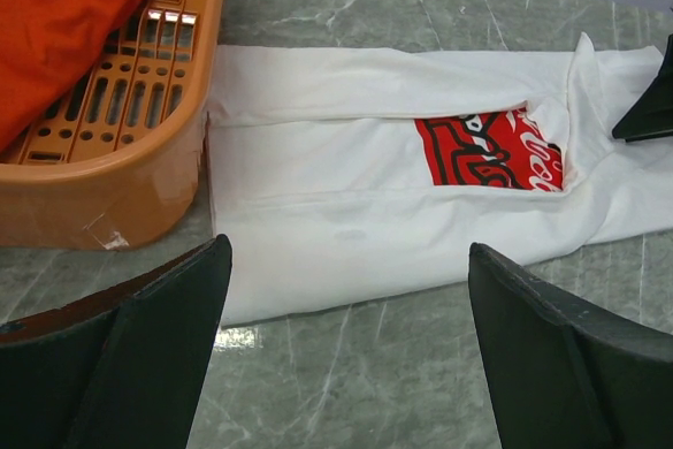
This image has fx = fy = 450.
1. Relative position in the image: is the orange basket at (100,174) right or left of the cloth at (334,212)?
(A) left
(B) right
(A)
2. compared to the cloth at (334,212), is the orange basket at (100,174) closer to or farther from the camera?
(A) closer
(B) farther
(A)
